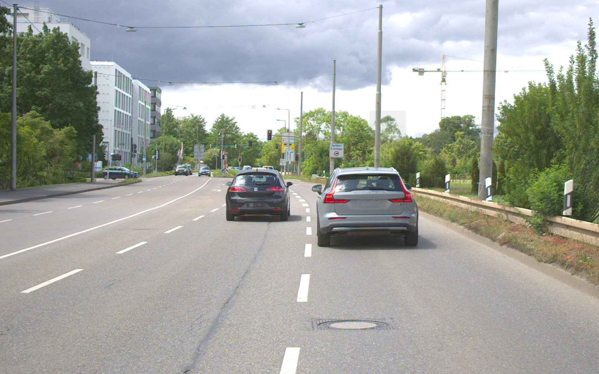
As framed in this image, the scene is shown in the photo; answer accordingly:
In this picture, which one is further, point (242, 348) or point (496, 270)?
point (496, 270)

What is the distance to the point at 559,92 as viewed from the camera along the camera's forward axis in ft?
68.1

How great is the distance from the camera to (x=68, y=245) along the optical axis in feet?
67.2

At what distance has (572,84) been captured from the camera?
16.7 meters

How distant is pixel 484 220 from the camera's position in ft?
74.1

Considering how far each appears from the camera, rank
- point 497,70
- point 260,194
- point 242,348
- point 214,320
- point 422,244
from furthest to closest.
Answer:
point 260,194 → point 497,70 → point 422,244 → point 214,320 → point 242,348

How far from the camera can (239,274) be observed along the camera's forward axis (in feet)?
49.4

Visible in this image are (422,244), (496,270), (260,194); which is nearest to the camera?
(496,270)

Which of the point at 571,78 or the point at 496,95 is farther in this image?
the point at 496,95

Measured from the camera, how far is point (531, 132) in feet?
66.6

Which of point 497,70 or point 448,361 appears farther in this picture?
point 497,70

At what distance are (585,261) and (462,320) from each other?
376cm

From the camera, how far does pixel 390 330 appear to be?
399 inches

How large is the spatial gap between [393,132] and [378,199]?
1615 inches

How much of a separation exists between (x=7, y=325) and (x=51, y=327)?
0.43 metres

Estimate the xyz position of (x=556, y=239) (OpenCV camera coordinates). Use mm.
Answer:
(4152, 841, 17485)

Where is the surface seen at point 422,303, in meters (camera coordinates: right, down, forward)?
(1.35, 1.27, 11.87)

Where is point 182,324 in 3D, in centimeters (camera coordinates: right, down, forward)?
(-112, 130, 1030)

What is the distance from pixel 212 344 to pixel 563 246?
27.3 feet

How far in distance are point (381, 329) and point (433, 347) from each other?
3.89 feet

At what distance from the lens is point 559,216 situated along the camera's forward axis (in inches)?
690

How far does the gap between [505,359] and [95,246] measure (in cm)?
1290

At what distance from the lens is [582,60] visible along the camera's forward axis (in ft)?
60.4
